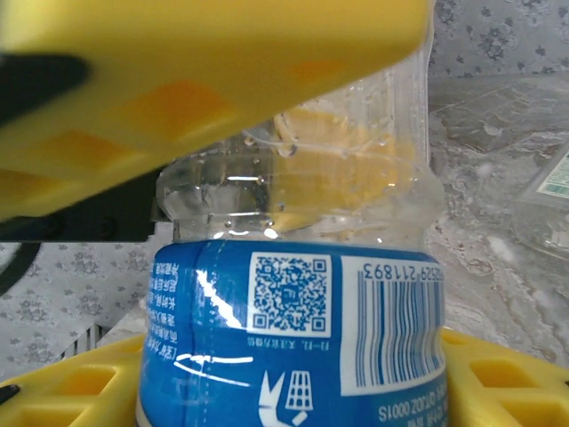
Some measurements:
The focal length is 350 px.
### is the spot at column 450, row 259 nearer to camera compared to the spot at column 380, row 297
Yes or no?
No.

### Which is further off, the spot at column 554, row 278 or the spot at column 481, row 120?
The spot at column 481, row 120.

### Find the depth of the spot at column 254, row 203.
6.3 cm.

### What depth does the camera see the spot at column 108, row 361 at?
7.2 cm.

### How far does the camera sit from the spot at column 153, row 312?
6.2 cm.

